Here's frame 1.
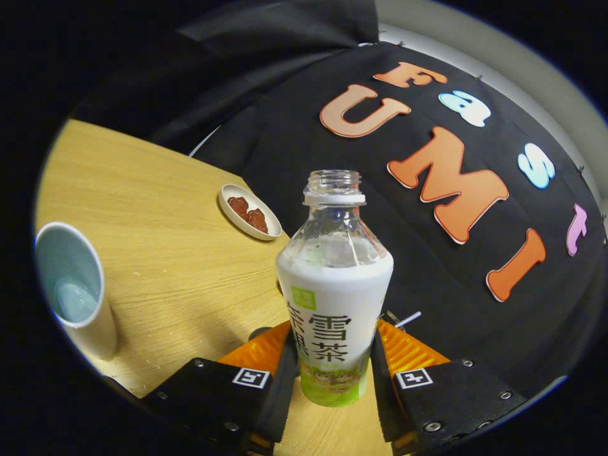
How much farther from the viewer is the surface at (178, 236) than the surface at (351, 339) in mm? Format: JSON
{"value_mm": 219}
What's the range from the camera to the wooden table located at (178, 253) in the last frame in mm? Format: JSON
{"value_mm": 282}
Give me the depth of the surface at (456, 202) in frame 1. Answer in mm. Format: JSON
{"value_mm": 481}
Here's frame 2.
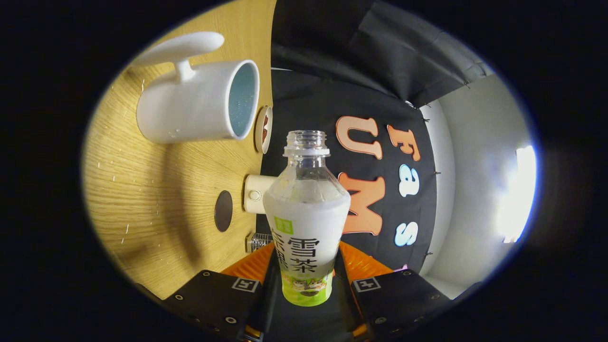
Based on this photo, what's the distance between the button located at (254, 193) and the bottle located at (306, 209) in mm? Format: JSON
{"value_mm": 365}
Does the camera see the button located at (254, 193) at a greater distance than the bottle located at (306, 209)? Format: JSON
{"value": true}
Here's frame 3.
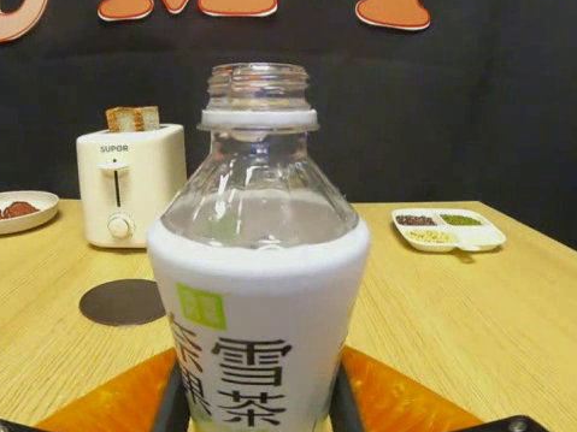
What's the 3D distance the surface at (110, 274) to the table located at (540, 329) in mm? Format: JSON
{"value_mm": 439}
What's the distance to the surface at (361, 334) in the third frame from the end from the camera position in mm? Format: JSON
{"value_mm": 88}
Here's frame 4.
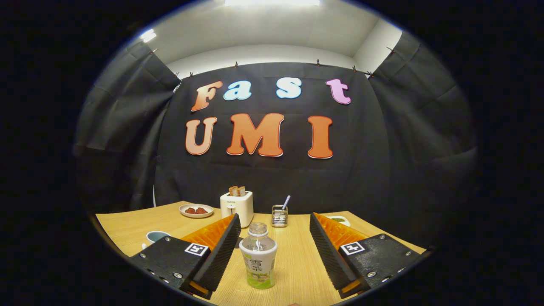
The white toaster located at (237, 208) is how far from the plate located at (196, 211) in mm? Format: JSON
{"value_mm": 308}
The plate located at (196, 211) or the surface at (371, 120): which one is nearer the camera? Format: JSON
{"value": "plate located at (196, 211)"}
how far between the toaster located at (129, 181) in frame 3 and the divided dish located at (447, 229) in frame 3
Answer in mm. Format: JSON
{"value_mm": 419}
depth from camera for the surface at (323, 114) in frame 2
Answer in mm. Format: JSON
{"value_mm": 838}
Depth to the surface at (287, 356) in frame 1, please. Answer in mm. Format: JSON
{"value_mm": 92}
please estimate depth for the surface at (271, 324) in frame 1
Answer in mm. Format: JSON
{"value_mm": 281}
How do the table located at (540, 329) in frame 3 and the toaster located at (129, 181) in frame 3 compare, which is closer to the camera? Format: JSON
{"value": "table"}
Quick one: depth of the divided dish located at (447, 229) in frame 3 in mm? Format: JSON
{"value_mm": 514}
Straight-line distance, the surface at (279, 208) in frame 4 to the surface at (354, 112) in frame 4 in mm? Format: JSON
{"value_mm": 868}
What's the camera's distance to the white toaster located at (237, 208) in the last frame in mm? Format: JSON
{"value_mm": 517}
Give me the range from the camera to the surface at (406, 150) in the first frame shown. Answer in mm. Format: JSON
{"value_mm": 556}
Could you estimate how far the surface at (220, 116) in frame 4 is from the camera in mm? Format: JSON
{"value_mm": 901}
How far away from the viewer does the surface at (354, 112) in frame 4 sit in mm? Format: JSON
{"value_mm": 824}
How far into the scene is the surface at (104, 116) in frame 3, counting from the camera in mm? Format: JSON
{"value_mm": 676}
